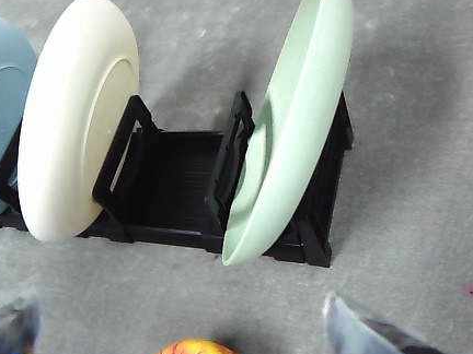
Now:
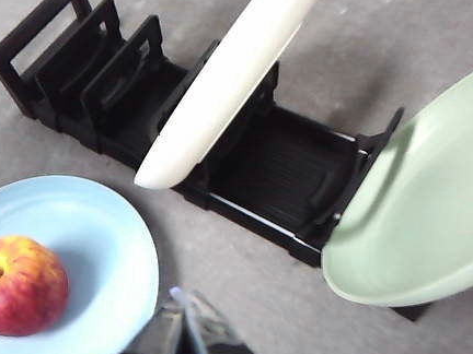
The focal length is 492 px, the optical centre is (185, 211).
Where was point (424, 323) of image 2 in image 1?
[338, 265]
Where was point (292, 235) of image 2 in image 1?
[199, 233]
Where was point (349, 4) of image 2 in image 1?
[207, 25]
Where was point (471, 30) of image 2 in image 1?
hidden
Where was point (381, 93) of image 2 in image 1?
[251, 85]
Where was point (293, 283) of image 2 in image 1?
[218, 275]
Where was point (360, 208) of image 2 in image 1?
[252, 187]
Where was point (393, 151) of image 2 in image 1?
[263, 127]
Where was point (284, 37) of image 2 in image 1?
[86, 73]
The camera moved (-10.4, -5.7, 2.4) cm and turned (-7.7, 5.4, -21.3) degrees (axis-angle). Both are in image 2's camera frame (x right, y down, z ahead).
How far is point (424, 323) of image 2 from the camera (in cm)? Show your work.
Same point in image 1: (338, 265)
Lens distortion: small
With the camera's turn undone = (338, 265) rotated by (7.7, -5.4, 21.3) degrees = (271, 241)
Parallax in x = 271 - 424 = -153 px
Pixels from centre = 271 - 185 = 86 px
Depth = (focal length × move right - pixels from centre × move ahead) / parallax = (492 × (-10.4) - 86 × 2.4) / (-153) = (-5116.8 - 206.4) / (-153) = -5323.2 / (-153) = 34.8 cm
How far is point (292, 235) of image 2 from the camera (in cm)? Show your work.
Same point in image 1: (199, 233)
Lens distortion: small
With the camera's turn undone = (199, 233) rotated by (7.7, -5.4, 21.3) degrees = (157, 163)
Parallax in x = 157 - 292 = -135 px
Pixels from centre = 157 - 185 = -28 px
Depth = (focal length × move right - pixels from centre × move ahead) / parallax = (492 × (-10.4) - (-28) × 2.4) / (-135) = (-5116.8 - (-67.2)) / (-135) = -5049.6 / (-135) = 37.4 cm
